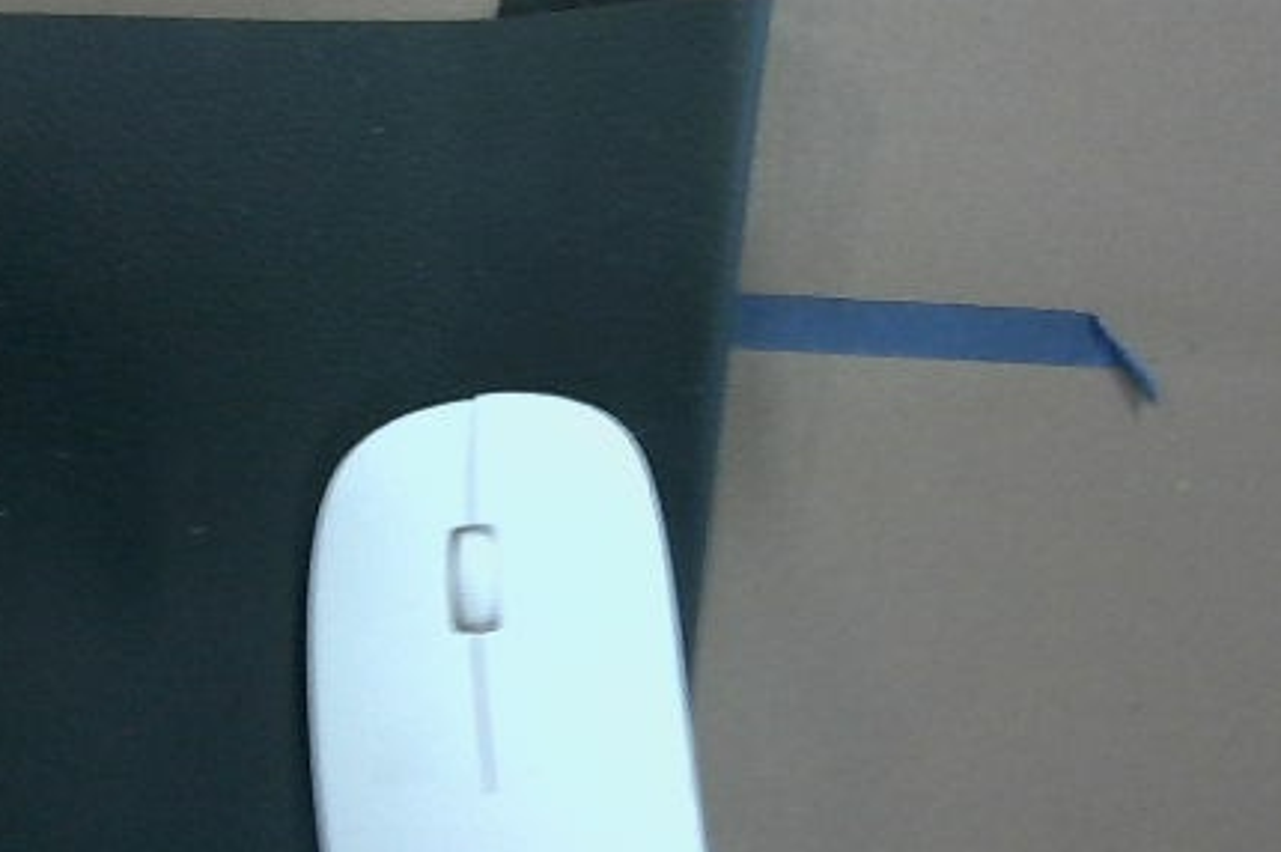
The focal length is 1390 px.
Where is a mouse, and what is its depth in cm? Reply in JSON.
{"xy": [507, 808], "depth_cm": 22.0}
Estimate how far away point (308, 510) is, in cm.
22.8
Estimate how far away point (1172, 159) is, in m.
0.251
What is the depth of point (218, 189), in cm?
23.4
